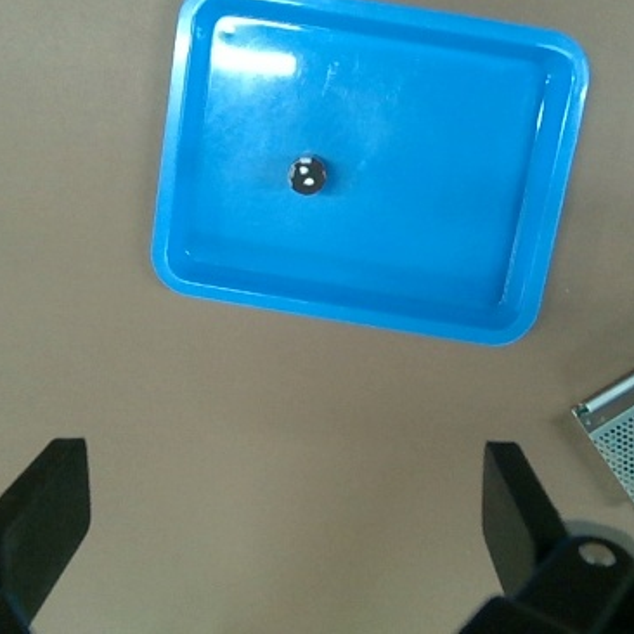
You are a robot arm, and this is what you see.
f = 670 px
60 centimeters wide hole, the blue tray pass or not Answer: yes
